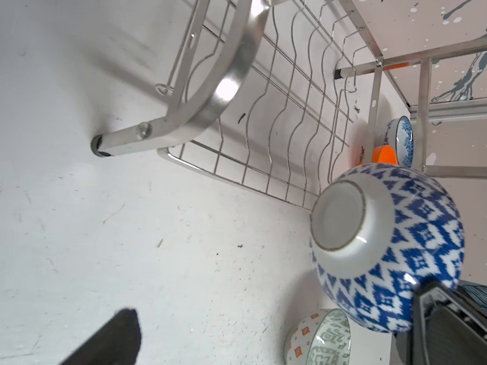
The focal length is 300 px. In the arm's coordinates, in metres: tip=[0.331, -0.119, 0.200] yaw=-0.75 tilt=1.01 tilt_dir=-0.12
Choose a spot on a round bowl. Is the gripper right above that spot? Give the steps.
Round bowl: pixel (387, 241)
Where the gripper would land: (65, 241)
Error right in the picture ≈ 0.107 m
Error up in the picture ≈ 0.004 m
Picture right, in the arm's axes = (cos(yaw), sin(yaw)) = (cos(-0.75), sin(-0.75)) = (0.732, -0.682)
Picture up, in the arm's axes = (-sin(yaw), cos(yaw)) = (0.682, 0.732)
Move = error right · picture right + error up · picture up = 0.107 · (0.732, -0.682) + 0.004 · (0.682, 0.732) = (0.081, -0.070) m
Goal = tip + move = (0.331, -0.119) + (0.081, -0.070) = (0.412, -0.189) m
Length of the move = √(0.081² + (-0.070)²) = 0.107 m
Lined up (within 0.02 m)? 0.107 ≥ 0.02, so no
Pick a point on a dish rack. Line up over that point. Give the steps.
Dish rack: pixel (266, 138)
Where the gripper would land: (65, 241)
Error right in the picture ≈ 0.207 m
Error up in the picture ≈ 0.081 m
Picture right, in the arm's axes = (cos(yaw), sin(yaw)) = (cos(-0.75), sin(-0.75)) = (0.732, -0.682)
Picture up, in the arm's axes = (-sin(yaw), cos(yaw)) = (0.682, 0.732)
Move = error right · picture right + error up · picture up = 0.207 · (0.732, -0.682) + 0.081 · (0.682, 0.732) = (0.207, -0.082) m
Goal = tip + move = (0.331, -0.119) + (0.207, -0.082) = (0.538, -0.201) m
Length of the move = √(0.207² + (-0.082)²) = 0.223 m
Lined up already (within 0.02 m)? 0.223 ≥ 0.02, so no
